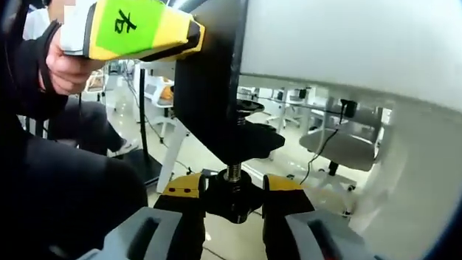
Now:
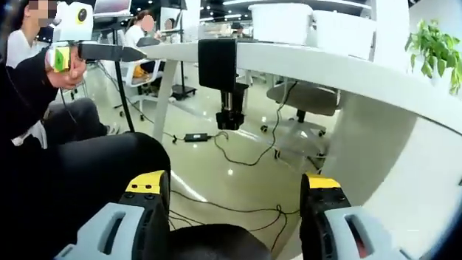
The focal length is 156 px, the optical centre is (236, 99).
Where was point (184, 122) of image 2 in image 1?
[202, 155]
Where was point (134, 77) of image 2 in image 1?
[162, 97]
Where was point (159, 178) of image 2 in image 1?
on the gripper
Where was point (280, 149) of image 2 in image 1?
hidden
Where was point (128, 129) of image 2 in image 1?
[141, 147]
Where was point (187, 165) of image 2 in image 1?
hidden
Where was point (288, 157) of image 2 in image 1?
hidden
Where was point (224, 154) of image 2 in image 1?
hidden
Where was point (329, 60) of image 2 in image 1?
moved
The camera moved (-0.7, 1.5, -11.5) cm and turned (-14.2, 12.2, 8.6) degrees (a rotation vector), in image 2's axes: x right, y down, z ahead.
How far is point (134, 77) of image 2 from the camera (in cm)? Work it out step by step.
In image 1: (162, 97)
Lens distortion: too large to triangulate
Depth by eye ≈ 128.5 cm
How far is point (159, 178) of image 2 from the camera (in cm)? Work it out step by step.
In image 1: it moves with the camera, so can't triangulate
Depth by eye ≈ 8.4 cm
